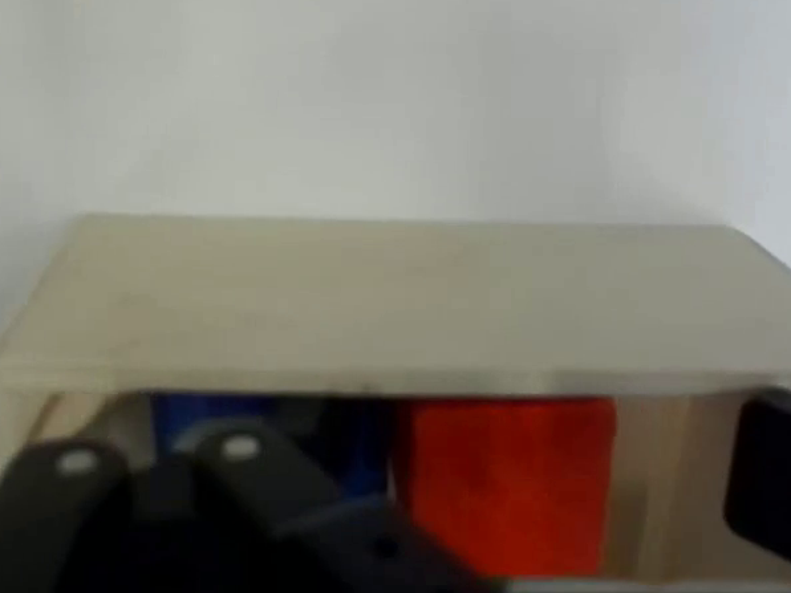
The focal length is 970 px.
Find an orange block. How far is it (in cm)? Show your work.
Position in the image: (503, 459)
Edge pixels: (397, 488), (607, 488)
Size in the image = 607 − 397 = 210 px
Actual size ≈ 3.6 cm
Depth = focal length × actual size / size in the image = 970 × 3.6 / 210 = 16.6 cm
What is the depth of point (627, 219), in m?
0.190
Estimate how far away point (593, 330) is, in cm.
15.7
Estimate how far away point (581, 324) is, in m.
0.159
